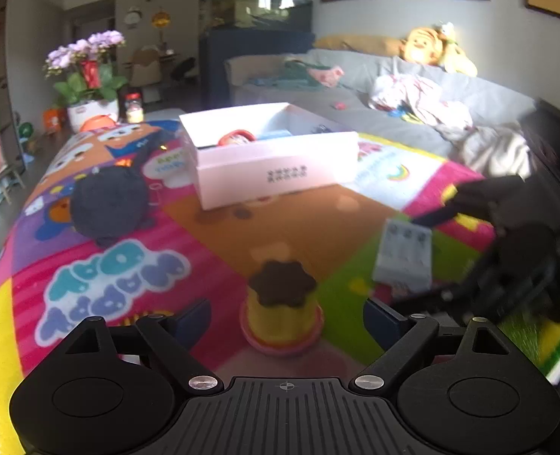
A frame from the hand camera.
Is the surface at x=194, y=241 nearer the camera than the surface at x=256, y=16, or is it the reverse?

surface at x=194, y=241

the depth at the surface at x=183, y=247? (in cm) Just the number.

24.9

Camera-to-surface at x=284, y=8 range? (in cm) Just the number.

201.0

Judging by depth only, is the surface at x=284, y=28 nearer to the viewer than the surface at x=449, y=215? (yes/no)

no

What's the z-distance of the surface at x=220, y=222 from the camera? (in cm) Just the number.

28.3

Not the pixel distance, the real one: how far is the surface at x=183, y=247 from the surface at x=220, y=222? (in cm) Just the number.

5.1

